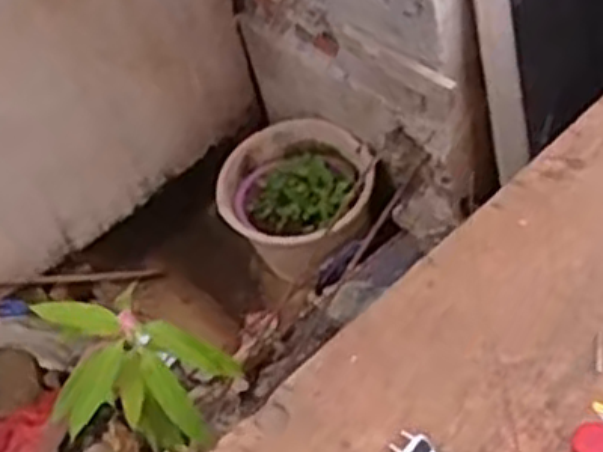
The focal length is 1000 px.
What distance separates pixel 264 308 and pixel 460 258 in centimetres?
80.2

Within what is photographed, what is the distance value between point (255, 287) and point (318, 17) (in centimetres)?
50.5

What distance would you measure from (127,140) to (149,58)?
0.516 feet

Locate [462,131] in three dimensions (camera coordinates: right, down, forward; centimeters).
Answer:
(23.2, -13.7, 149.6)

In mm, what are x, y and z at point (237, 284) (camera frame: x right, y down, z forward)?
(-119, 107, 1842)

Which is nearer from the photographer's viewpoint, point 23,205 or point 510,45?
point 510,45

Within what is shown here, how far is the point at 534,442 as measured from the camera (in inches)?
35.38

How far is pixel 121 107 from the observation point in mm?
1691

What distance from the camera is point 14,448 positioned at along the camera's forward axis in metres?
1.668

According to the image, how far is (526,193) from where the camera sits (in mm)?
1071

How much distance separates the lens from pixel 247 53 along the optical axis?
5.838ft

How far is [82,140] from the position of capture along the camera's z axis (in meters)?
1.685

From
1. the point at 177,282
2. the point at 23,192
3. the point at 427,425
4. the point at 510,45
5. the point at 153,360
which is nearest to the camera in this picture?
the point at 427,425

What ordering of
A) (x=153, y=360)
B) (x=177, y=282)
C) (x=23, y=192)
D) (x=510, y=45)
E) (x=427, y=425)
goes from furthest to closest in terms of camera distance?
(x=177, y=282), (x=23, y=192), (x=510, y=45), (x=153, y=360), (x=427, y=425)

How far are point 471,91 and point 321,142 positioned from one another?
0.376 m

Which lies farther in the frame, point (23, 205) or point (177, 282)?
point (177, 282)

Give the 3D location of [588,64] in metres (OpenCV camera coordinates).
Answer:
(0.400, -0.226, 1.462)

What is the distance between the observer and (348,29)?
1.494 metres

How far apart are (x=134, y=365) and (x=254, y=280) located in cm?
67.1

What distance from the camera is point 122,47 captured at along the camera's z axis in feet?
5.345

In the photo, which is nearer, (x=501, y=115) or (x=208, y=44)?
(x=501, y=115)

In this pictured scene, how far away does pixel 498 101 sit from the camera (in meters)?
1.469

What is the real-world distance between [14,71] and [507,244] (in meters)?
0.881
